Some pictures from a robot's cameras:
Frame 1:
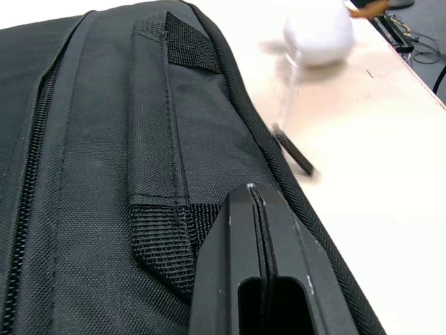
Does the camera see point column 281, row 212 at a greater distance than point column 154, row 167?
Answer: nope
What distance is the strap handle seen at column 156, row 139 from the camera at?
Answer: Approximately 11.4 cm.
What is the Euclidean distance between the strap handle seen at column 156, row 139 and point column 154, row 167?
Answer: Approximately 1.5 cm.
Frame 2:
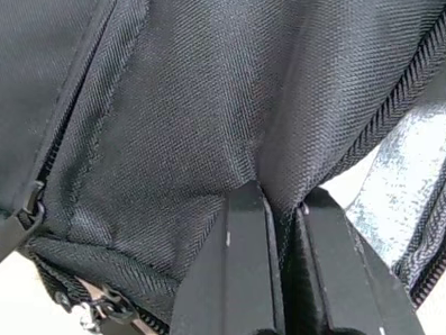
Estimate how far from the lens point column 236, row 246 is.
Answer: Its depth is about 7.2 cm.
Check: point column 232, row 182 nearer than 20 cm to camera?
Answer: yep
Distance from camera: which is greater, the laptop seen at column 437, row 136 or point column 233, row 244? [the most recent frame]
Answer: The laptop seen at column 437, row 136 is further.
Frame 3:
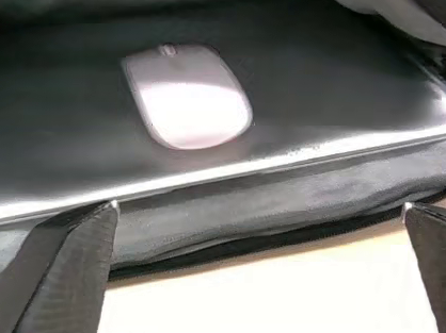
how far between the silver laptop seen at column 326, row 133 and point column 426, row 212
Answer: ~11.8 cm
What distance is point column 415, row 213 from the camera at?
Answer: Approximately 10.2 cm.
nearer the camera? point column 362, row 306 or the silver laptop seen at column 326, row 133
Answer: Going with point column 362, row 306.
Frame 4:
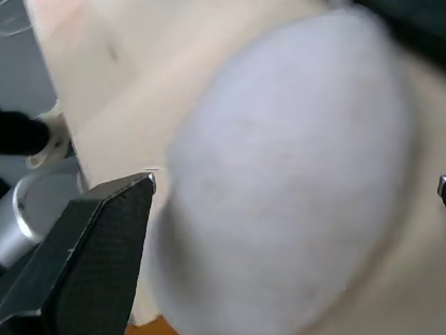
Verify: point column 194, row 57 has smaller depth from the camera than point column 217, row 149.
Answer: nope
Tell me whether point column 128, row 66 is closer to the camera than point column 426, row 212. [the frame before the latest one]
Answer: nope
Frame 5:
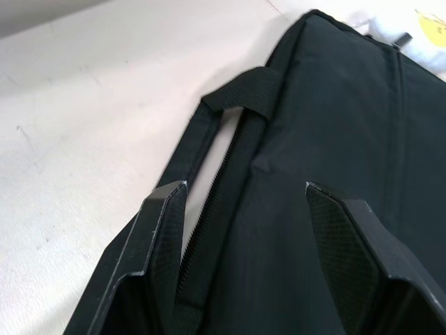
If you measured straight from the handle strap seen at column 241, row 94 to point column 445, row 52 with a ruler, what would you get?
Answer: 26.5 cm
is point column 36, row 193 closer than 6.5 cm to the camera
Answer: nope
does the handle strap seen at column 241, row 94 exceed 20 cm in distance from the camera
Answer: nope
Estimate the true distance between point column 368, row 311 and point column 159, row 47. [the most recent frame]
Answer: Straight line: 18.5 cm.
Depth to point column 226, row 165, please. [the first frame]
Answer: I'd say 11.5 cm.
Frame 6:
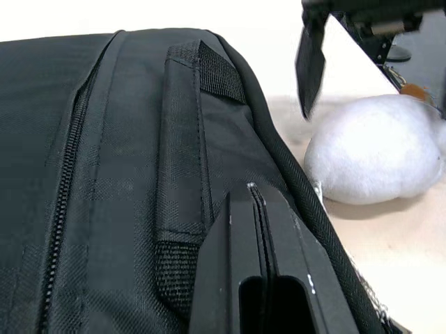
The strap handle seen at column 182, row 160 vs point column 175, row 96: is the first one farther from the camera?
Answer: nope
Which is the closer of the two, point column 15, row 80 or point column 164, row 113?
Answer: Pretty sure it's point column 164, row 113.
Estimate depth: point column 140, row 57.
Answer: It's 18.0 cm away.
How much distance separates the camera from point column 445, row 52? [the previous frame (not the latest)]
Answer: 28.3 cm from the camera.
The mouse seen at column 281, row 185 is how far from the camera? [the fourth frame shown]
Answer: Its depth is about 8.6 cm.
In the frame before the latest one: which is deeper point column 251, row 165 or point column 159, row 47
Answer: That would be point column 159, row 47.
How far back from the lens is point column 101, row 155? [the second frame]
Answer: The depth is 11.5 cm.
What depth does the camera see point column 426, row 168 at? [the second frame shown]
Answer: 10.0 cm.
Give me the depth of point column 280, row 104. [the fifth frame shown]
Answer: I'd estimate 16.5 cm.
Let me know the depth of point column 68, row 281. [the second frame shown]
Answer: 11.5 cm from the camera.
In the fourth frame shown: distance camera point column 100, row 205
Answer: The depth is 7.6 cm.
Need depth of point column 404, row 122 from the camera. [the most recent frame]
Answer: Approximately 14.8 cm.
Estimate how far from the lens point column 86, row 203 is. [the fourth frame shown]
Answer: It's roughly 7.8 cm from the lens.
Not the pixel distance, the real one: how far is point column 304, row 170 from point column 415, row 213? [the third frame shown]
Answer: I'd say 10.2 cm.
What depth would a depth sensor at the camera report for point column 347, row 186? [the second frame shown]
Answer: That's 10.1 cm.
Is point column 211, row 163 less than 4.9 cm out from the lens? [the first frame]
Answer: nope
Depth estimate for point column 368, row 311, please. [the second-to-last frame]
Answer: Roughly 6.1 cm.
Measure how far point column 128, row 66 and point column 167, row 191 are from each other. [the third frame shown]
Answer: That's roughly 9.8 cm.
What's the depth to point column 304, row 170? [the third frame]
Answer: I'd estimate 20.4 cm.
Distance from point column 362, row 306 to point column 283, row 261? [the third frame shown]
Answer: Approximately 3.9 cm.
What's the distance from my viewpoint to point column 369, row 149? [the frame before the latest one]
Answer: Depth: 16.4 cm.
